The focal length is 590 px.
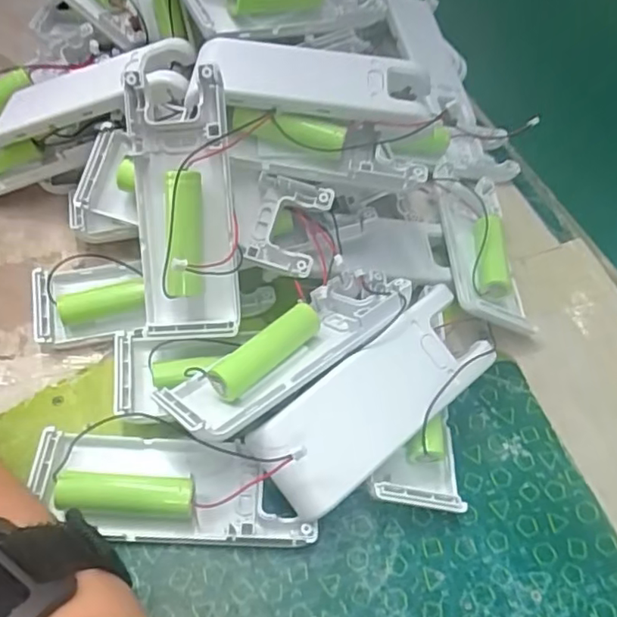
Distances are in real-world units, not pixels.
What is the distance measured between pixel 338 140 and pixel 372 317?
7.6 centimetres

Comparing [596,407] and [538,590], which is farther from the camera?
[596,407]

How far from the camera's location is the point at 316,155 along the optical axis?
25.1 cm

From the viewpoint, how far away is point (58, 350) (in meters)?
0.261

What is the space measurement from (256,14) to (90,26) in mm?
107

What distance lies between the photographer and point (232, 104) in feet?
0.795

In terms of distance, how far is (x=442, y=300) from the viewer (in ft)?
0.782

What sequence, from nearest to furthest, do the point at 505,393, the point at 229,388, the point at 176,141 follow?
the point at 229,388
the point at 176,141
the point at 505,393

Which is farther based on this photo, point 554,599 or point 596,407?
point 596,407

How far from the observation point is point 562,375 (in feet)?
0.898

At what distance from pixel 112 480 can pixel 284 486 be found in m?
0.062

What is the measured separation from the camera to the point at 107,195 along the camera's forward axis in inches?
10.11

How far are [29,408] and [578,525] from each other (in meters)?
0.225

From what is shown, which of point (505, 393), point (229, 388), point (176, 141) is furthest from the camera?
point (505, 393)

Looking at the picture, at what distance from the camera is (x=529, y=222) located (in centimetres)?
33.7

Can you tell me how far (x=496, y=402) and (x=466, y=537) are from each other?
2.40 inches

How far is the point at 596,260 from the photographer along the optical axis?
1.062ft

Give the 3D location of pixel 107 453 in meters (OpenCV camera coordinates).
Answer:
(-0.080, 0.058, 0.236)

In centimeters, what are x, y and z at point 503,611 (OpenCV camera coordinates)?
(7.0, 10.9, 21.3)

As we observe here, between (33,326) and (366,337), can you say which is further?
(33,326)

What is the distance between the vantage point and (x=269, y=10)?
0.281 meters

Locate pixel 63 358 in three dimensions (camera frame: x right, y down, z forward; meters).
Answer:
(-0.108, 0.022, 0.261)

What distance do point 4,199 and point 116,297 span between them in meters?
0.097
